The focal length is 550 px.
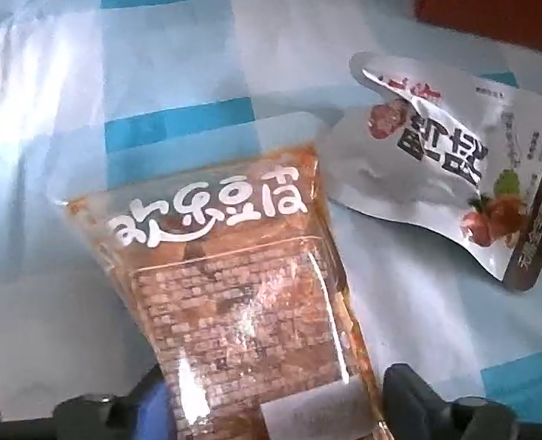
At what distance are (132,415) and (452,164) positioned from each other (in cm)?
12.6

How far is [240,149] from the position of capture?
18.9 centimetres

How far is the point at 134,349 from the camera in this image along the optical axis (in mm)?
163

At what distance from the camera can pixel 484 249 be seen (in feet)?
0.558

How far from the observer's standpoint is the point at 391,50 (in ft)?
0.685

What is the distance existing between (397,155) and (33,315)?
0.424ft

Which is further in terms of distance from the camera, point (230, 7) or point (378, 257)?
point (230, 7)

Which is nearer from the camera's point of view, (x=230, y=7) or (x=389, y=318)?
(x=389, y=318)

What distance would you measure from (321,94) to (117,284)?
0.104 meters

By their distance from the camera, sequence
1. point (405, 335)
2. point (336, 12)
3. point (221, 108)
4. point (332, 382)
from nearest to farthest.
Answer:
point (332, 382) → point (405, 335) → point (221, 108) → point (336, 12)

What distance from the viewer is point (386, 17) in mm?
216

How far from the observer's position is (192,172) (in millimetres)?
157

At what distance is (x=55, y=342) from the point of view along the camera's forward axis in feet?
0.531

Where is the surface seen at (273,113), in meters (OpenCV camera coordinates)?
(0.001, -0.038, 0.195)

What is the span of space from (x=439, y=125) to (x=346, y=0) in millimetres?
80

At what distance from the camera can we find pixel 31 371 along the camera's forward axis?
158 mm

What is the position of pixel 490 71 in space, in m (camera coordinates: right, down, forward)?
(0.089, -0.062, 0.206)

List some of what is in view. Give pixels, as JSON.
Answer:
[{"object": "clear orange tofu-snack packet", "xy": [237, 315]}]
